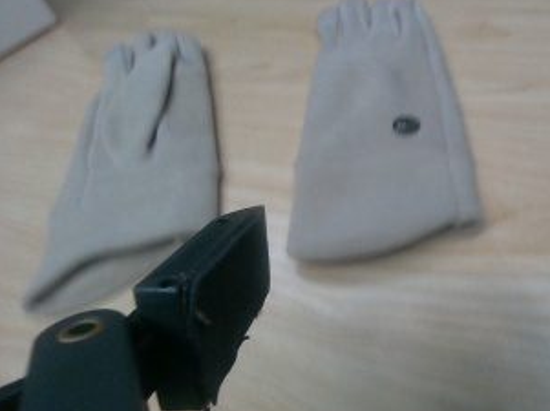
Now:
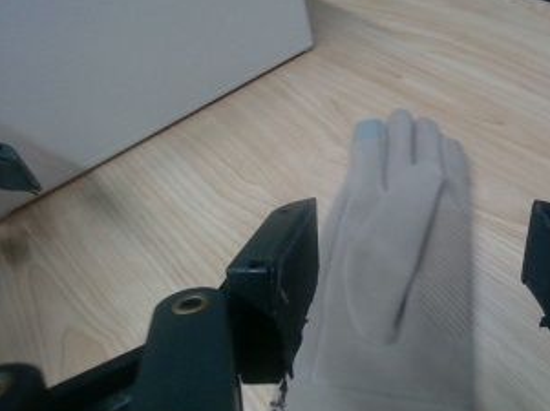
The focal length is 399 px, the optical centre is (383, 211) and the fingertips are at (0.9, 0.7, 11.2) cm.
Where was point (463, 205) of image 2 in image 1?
[199, 70]
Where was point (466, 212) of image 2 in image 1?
[205, 74]
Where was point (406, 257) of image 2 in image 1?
[151, 102]
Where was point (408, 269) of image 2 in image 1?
[154, 109]
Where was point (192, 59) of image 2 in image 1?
out of view
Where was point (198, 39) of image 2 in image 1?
out of view
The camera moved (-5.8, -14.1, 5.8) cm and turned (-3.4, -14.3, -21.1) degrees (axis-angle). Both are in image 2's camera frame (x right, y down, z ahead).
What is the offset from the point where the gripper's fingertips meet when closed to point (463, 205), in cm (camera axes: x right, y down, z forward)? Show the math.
Match in image 1: (199, 70)
Lens distortion: small
Corrected for the turn = (199, 70) rotated by (3.4, 14.3, 21.1) degrees = (367, 15)
Shift in y = 15 - 205 = -190 px
Pixels from centre = 15 - 211 = -196 px
Depth = (focal length * move down - pixels from centre * move ahead) / shift = (399 * (-14.1) - (-196) * 5.8) / (-190) = (-5625.9 - (-1136.8)) / (-190) = -4489.1 / (-190) = 23.6 cm
Right of the camera = (x - centre x) * depth / focal length = (463 - 383) * 23.6 / 399 = 4.7 cm
Down from the camera = (y - centre y) * depth / focal length = (205 - 211) * 23.6 / 399 = -0.4 cm
Offset = (right, down, depth) - fingertips = (4.7, -0.4, 23.6) - (0.9, 0.7, 11.2) = (3.8, -1.1, 12.4) cm
Between the fingers? no
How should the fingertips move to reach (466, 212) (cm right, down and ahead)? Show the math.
Match in image 1: (205, 74)
Lens distortion: small
Corrected for the turn = (205, 74) rotated by (3.4, 14.3, 21.1) degrees = (371, 21)
Shift in y = 21 - 212 = -191 px
Pixels from centre = 21 - 211 = -190 px
Depth = (focal length * move down - pixels from centre * move ahead) / shift = (399 * (-14.1) - (-190) * 5.8) / (-191) = (-5625.9 - (-1102)) / (-191) = -4523.9 / (-191) = 23.7 cm
Right of the camera = (x - centre x) * depth / focal length = (466 - 383) * 23.7 / 399 = 4.9 cm
Down from the camera = (y - centre y) * depth / focal length = (212 - 211) * 23.7 / 399 = 0.1 cm
Offset = (right, down, depth) - fingertips = (4.9, 0.1, 23.7) - (0.9, 0.7, 11.2) = (4.0, -0.6, 12.5) cm
Between the fingers? no
